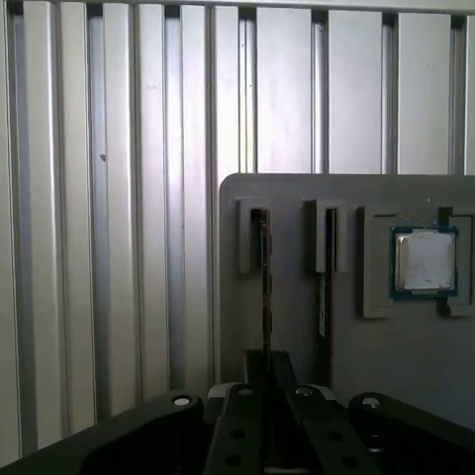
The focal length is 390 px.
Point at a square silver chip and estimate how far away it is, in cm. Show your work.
Location: (426, 251)
Edge pixels: (425, 229), (425, 292)
Span in pixels = 292 − 229 = 63 px
Actual span ≈ 3.2 cm
Distance from the camera = focal length × actual span ÷ span in pixels = 390 × 3.2 ÷ 63 = 19.8 cm
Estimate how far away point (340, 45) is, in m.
0.209
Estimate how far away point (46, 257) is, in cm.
20.3
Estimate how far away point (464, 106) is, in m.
0.215
